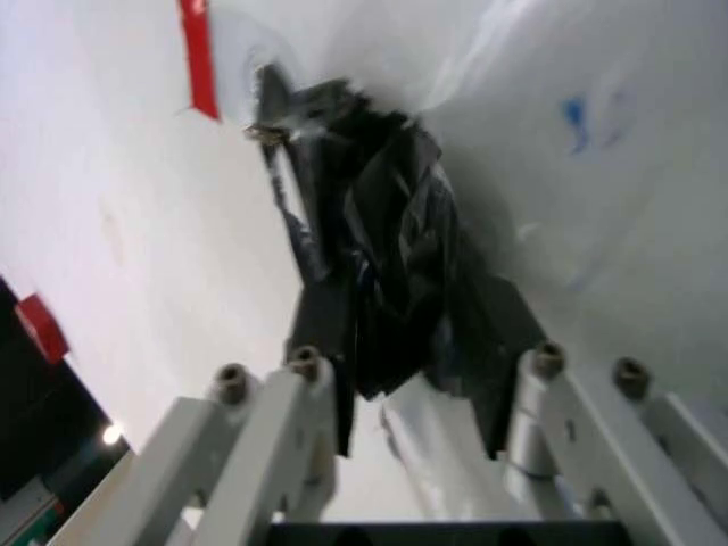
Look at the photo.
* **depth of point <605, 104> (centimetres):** 10.0
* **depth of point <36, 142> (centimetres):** 40.6
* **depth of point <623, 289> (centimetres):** 11.3
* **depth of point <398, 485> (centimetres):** 23.3
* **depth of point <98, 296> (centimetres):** 49.8
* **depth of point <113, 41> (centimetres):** 24.0
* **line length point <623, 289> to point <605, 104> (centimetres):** 4.3
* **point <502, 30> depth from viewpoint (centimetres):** 10.8
